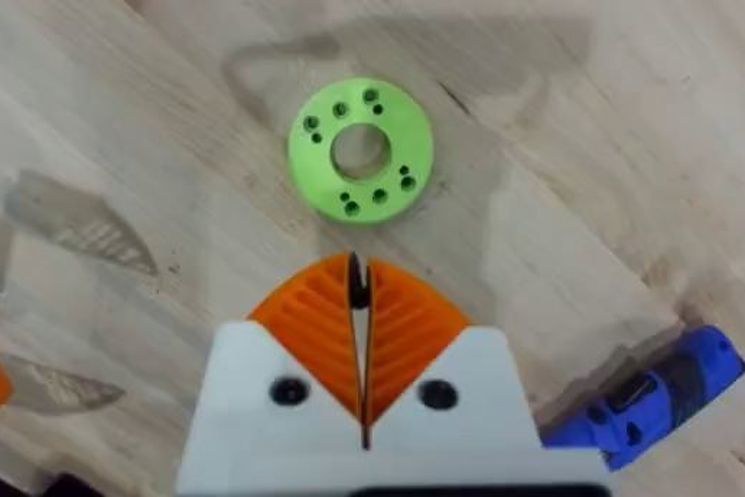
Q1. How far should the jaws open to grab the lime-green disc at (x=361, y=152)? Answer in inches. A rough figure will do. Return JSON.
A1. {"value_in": 3}

